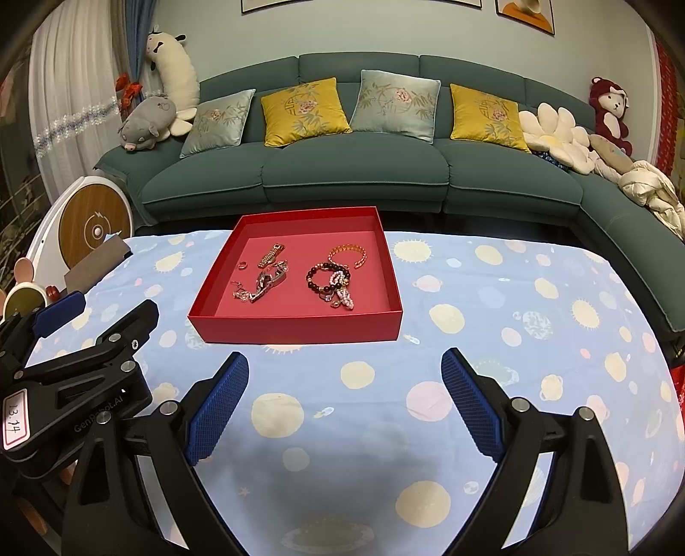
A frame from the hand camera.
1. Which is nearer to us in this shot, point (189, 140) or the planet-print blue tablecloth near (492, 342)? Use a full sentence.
Looking at point (189, 140) and the planet-print blue tablecloth near (492, 342), what sits nearer the lens is the planet-print blue tablecloth near (492, 342).
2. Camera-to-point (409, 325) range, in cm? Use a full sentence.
From the look of it, point (409, 325) is 30.3 cm from the camera.
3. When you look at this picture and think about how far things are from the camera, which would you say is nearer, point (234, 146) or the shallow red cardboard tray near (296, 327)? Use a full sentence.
Comparing point (234, 146) and the shallow red cardboard tray near (296, 327), the smaller distance from the camera belongs to the shallow red cardboard tray near (296, 327).
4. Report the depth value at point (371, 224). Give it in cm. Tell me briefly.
Along the camera's viewing axis, point (371, 224) is 45.4 cm out.
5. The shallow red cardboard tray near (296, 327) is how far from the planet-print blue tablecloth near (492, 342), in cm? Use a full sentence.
Measured in 3D, the distance from the planet-print blue tablecloth near (492, 342) to the shallow red cardboard tray near (296, 327) is 22.9 cm.
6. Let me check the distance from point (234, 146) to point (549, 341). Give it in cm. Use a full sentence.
Taking depth into account, point (234, 146) and point (549, 341) are 142.3 cm apart.
